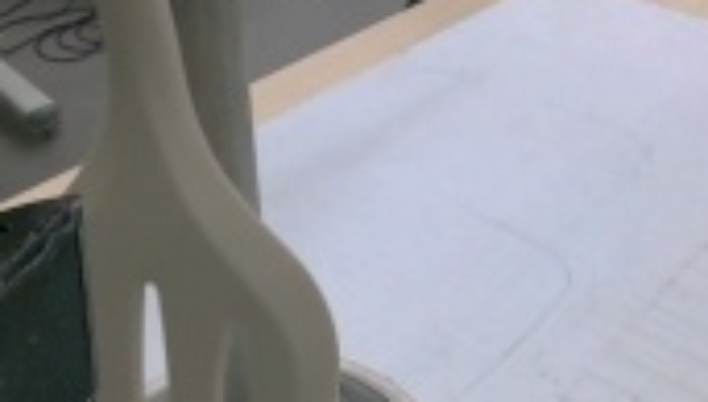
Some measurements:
The offset in depth of the spot at (10, 134) relative to the spot at (233, 2) is 62 in.
Measured from the camera, the closer of the spot at (548, 341) and the spot at (420, 230) is the spot at (548, 341).
Measured from the camera, the farther of the spot at (486, 337) and the spot at (631, 14) is the spot at (631, 14).
In this image, the depth of the spot at (374, 275) is roughly 17 in.
The spot at (486, 337) and the spot at (420, 230) sit about 3 in from each other.
